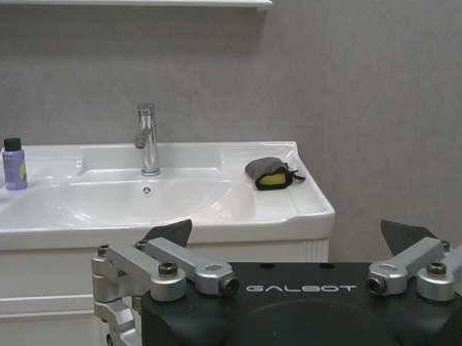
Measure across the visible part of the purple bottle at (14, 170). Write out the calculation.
Actual size ≈ 12.0 cm
Edge pixels: (11, 139), (17, 190)
Apparent size = √((17 − 11)² + (190 − 139)²) = 51 px
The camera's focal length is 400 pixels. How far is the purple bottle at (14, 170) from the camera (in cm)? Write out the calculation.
Distance from the camera = focal length × actual size / apparent size = 400 × 12.0 / 51 = 94.1 cm
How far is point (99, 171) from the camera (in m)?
1.09
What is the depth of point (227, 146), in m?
1.13
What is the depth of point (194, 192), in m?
1.03
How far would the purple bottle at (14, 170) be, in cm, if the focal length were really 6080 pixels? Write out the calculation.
Distance from the camera = focal length × actual size / apparent size = 6080 × 12.0 / 51 = 1430.6 cm
